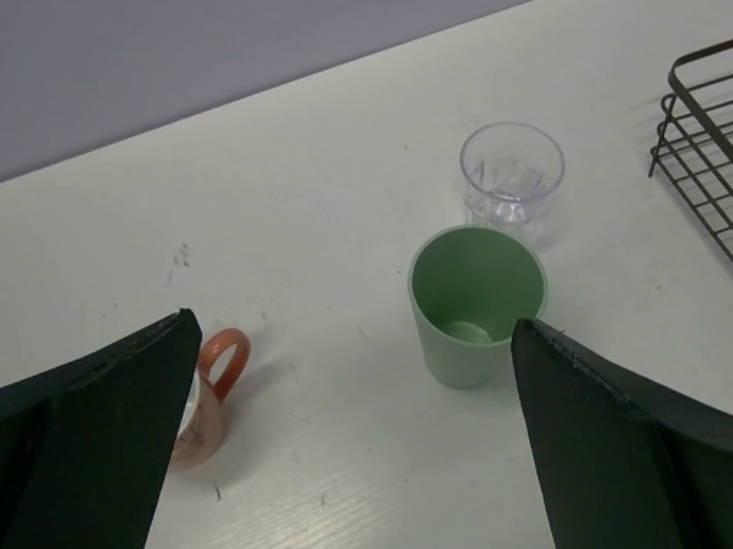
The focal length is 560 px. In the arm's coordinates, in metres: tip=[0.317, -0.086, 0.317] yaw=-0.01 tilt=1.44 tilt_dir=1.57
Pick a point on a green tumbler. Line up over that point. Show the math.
Green tumbler: pixel (478, 281)
Where the gripper would land: (389, 505)
Offset right in the image ≈ 0.069 m
Offset up in the image ≈ 0.146 m
Image right, in the arm's axes = (cos(yaw), sin(yaw)) = (cos(-0.01), sin(-0.01)) = (1.000, -0.010)
Image up, in the arm's axes = (-sin(yaw), cos(yaw)) = (0.010, 1.000)
Move = offset right · image right + offset up · image up = 0.069 · (1.000, -0.010) + 0.146 · (0.010, 1.000) = (0.070, 0.145) m
Goal = tip + move = (0.317, -0.086) + (0.070, 0.145) = (0.387, 0.059) m
Distance to move = √(0.070² + 0.145²) = 0.161 m
Lined up before the move (within 0.02 m)? 0.161 ≥ 0.02, so no
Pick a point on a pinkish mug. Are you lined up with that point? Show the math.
Pinkish mug: pixel (200, 436)
Where the gripper would land: (389, 505)
Offset right in the image ≈ -0.123 m
Offset up in the image ≈ 0.032 m
Image right, in the arm's axes = (cos(yaw), sin(yaw)) = (cos(-0.01), sin(-0.01)) = (1.000, -0.010)
Image up, in the arm's axes = (-sin(yaw), cos(yaw)) = (0.010, 1.000)
Move = offset right · image right + offset up · image up = -0.123 · (1.000, -0.010) + 0.032 · (0.010, 1.000) = (-0.123, 0.033) m
Goal = tip + move = (0.317, -0.086) + (-0.123, 0.033) = (0.194, -0.053) m
Distance to move = √((-0.123)² + 0.033²) = 0.127 m
Lined up (within 0.02 m)? 0.127 ≥ 0.02, so no
